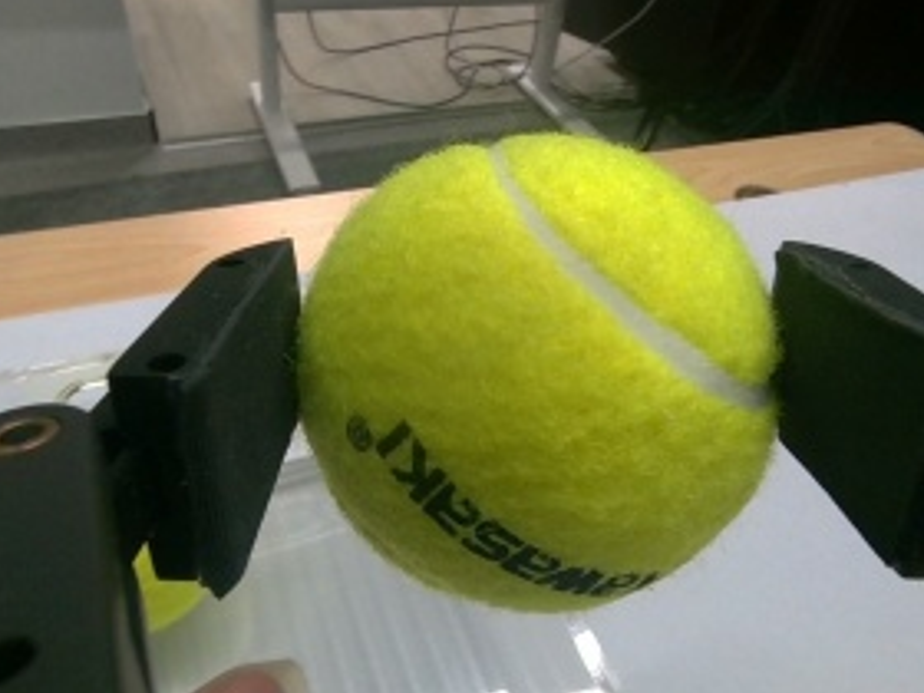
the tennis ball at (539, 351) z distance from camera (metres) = 0.083
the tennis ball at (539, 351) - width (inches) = 2.6
